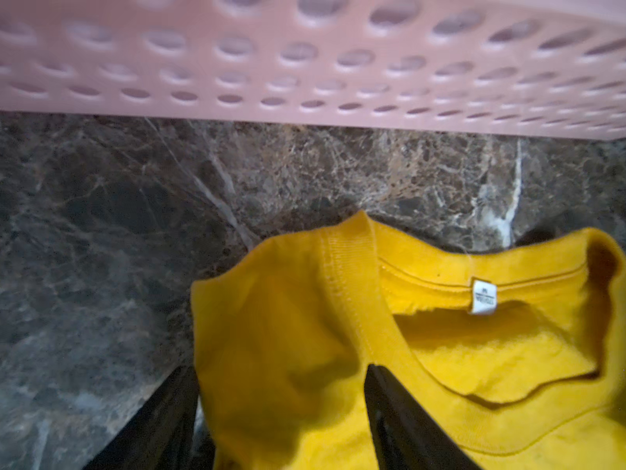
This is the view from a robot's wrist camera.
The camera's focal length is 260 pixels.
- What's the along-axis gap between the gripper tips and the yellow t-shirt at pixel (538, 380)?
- approx. 1.1 inches
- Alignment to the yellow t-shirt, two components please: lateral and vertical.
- right 5.5 inches / down 1.7 inches
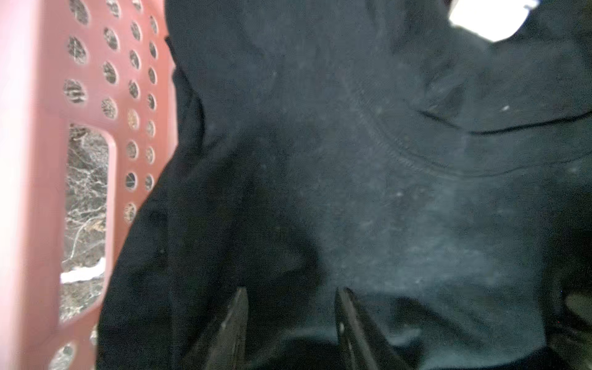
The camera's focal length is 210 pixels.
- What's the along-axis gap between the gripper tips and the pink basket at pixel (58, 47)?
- approx. 0.9 inches
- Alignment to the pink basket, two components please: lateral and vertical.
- left 3.3 inches / up 3.7 inches
